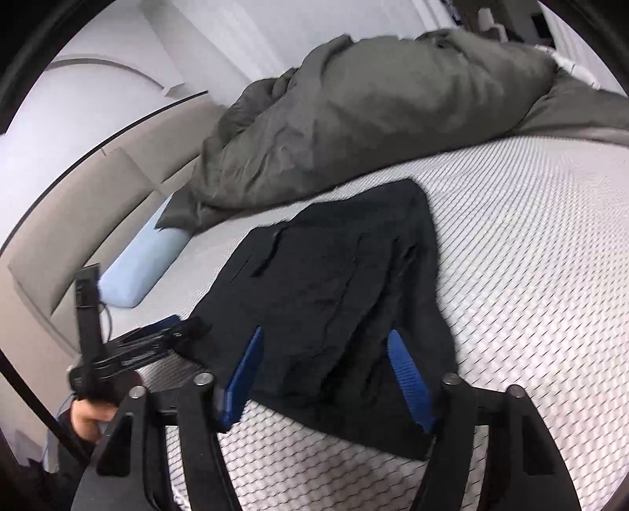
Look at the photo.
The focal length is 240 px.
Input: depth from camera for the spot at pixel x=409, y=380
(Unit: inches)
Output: 3.1 inches
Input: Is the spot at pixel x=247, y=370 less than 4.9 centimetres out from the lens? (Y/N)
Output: N
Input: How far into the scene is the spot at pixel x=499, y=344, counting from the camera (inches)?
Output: 4.9 inches
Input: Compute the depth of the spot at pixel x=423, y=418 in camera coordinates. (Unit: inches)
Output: 2.4 inches
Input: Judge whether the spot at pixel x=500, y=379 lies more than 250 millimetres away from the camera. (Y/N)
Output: N
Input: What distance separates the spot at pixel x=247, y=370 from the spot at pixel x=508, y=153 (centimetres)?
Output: 42.9 centimetres
